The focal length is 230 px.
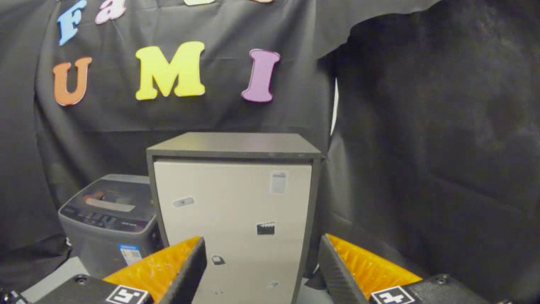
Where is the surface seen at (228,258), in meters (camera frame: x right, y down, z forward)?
(-0.075, 0.223, 0.370)

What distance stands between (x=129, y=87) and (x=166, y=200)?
771 mm

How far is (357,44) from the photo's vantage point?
72.8 cm

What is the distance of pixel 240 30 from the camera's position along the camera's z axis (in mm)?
827

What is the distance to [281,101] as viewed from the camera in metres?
0.93

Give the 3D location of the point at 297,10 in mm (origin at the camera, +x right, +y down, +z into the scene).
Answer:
(124, -722, 821)

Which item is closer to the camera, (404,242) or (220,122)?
(404,242)

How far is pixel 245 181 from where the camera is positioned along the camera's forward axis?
0.33 metres

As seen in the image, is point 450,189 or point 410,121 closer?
point 450,189

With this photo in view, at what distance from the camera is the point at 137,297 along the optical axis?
62 mm

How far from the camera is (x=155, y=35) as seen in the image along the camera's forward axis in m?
0.77

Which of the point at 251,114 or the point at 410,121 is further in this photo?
the point at 251,114

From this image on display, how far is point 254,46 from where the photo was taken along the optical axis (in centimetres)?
85.3

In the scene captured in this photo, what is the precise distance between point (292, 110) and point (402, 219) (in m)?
0.64

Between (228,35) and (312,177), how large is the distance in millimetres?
803

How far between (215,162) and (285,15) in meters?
0.87

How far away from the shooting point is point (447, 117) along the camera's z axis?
16.66 inches
